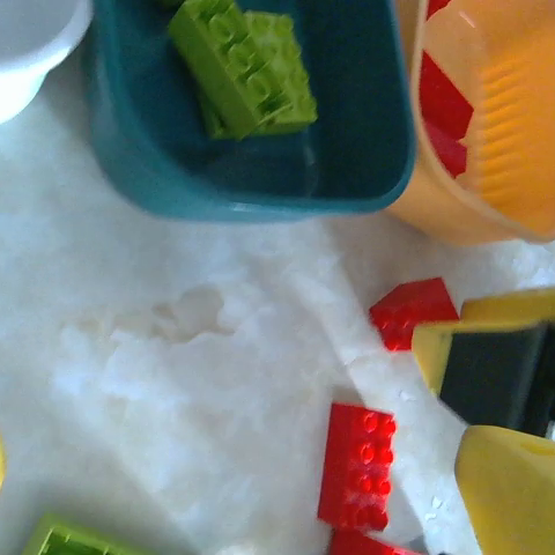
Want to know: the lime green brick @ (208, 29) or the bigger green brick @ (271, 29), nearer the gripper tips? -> lime green brick
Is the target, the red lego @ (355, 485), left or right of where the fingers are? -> right
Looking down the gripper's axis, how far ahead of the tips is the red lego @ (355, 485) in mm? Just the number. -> 97
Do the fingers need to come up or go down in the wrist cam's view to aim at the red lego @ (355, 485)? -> down
